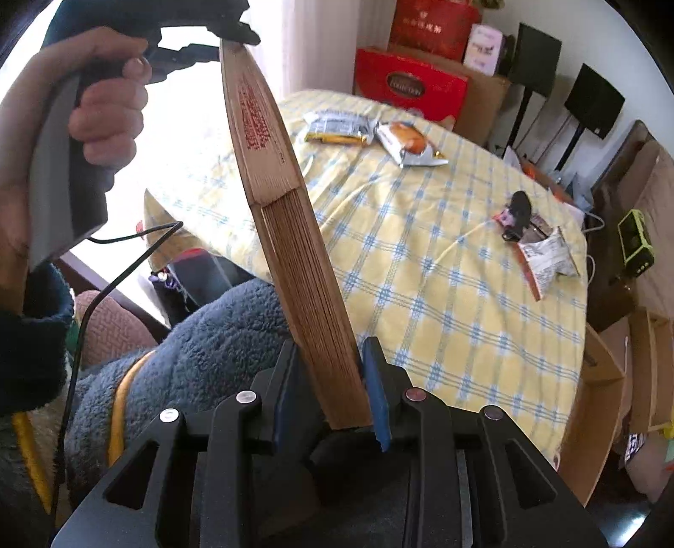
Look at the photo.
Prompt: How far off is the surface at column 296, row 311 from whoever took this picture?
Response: 10.9 centimeters.

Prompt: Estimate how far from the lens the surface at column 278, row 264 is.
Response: 10.5 centimeters.

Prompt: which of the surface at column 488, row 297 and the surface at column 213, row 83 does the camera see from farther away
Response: The surface at column 213, row 83.

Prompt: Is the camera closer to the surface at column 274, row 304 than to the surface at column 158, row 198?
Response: Yes.

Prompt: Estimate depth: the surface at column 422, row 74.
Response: 51.3 centimeters.

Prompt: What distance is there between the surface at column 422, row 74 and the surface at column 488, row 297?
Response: 63.1 centimeters.

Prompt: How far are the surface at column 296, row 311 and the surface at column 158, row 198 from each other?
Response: 30.0 centimeters.

